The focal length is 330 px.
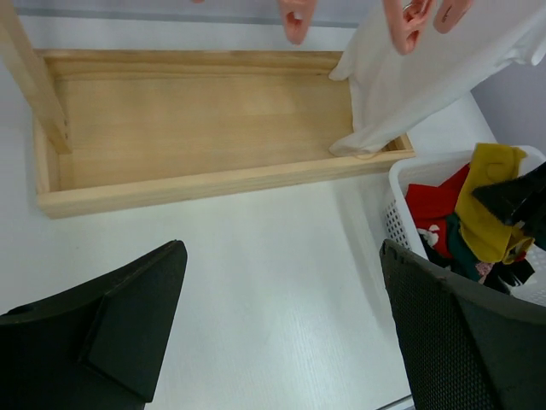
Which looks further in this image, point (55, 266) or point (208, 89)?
point (208, 89)

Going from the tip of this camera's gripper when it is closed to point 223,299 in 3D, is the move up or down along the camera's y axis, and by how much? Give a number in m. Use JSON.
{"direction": "down", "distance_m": 0.108}

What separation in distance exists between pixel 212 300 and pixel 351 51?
485 millimetres

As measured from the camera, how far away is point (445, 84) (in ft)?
1.316

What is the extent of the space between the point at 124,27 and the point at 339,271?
0.554 metres

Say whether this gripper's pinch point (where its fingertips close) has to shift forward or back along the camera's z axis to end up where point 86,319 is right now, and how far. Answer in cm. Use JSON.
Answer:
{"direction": "back", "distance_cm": 7.2}

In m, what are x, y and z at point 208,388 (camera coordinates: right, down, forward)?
(-0.085, 0.225, 0.408)

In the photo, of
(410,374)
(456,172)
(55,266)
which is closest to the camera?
(410,374)

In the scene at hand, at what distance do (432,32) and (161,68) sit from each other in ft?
1.329

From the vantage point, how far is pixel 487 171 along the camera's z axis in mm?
486

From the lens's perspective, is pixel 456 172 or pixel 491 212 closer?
pixel 491 212

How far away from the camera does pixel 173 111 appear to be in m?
0.534

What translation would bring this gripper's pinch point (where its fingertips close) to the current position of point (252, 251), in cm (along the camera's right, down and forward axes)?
(-3.8, 4.8, 33.9)

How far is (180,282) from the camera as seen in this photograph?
0.474 feet

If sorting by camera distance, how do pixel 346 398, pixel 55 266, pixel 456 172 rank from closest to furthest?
1. pixel 55 266
2. pixel 346 398
3. pixel 456 172

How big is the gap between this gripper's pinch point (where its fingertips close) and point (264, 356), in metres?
0.342

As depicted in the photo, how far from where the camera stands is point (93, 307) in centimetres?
8.0

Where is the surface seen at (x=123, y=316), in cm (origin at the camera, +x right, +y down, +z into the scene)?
(-4.4, 3.1, 9.4)

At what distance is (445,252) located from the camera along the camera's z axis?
492 mm

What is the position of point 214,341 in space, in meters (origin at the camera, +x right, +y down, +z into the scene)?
(-0.081, 0.176, 0.430)

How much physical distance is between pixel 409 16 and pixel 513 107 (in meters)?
0.715

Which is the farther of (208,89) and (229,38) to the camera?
(229,38)

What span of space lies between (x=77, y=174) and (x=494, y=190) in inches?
22.70

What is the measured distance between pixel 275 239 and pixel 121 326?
1.360 feet

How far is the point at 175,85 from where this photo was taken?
21.74 inches

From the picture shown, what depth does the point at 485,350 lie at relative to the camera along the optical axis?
0.072 meters

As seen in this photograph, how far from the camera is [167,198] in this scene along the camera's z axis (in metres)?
0.466
